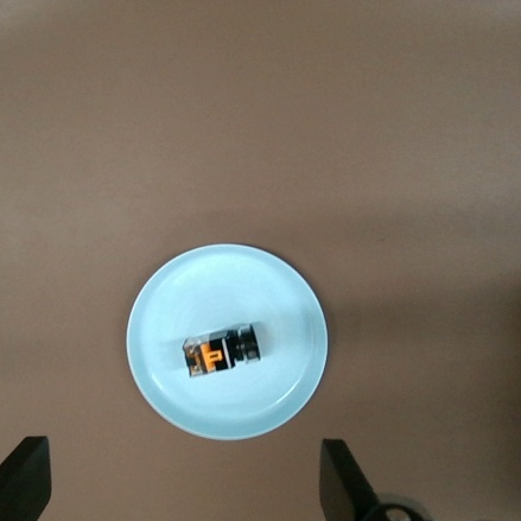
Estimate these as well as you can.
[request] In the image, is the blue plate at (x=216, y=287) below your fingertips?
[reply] No.
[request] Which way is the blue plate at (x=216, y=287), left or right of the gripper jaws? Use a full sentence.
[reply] To grasp the blue plate at (x=216, y=287), the jaws have to slide right.
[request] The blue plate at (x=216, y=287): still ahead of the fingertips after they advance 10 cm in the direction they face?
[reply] yes
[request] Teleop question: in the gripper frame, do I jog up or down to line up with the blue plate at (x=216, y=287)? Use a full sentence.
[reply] For pointing at the blue plate at (x=216, y=287), the required vertical shift in the end effector's frame is up.
